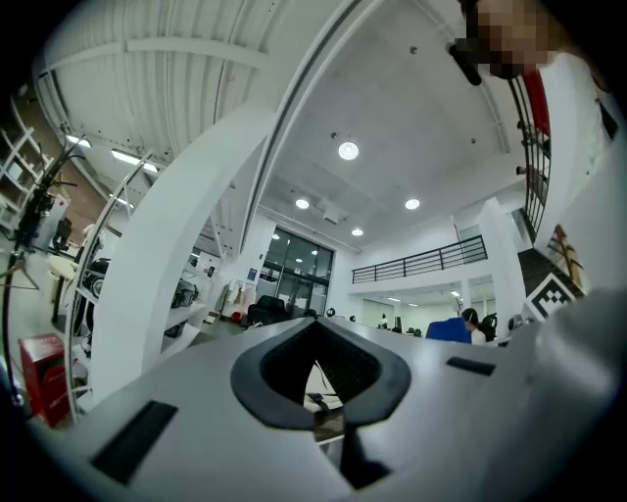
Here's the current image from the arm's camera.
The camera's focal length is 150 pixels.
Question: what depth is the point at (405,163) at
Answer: 4.19m

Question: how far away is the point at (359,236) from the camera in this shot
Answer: 8.05m

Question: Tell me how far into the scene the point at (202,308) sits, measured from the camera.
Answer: 1.71m

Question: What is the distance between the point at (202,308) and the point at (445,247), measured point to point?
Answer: 6.72m

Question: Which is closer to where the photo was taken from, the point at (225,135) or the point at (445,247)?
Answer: the point at (225,135)

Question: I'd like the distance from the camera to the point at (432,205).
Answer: 5.10m

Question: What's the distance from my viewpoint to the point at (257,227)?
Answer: 6.16m

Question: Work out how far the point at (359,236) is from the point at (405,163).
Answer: 4.55m

